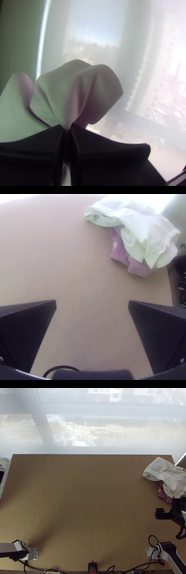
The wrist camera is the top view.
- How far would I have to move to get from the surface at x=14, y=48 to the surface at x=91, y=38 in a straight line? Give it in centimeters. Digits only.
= 63
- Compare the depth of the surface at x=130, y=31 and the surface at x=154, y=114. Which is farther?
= surface at x=154, y=114
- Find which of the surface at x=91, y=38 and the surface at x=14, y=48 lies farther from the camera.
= surface at x=14, y=48
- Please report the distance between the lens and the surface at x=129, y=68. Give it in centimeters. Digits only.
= 60
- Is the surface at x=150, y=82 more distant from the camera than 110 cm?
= no
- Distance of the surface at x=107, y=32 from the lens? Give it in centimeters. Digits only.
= 57
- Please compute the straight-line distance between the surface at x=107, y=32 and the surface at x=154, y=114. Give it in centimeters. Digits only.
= 52
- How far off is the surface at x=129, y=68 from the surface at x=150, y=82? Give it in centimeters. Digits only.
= 14
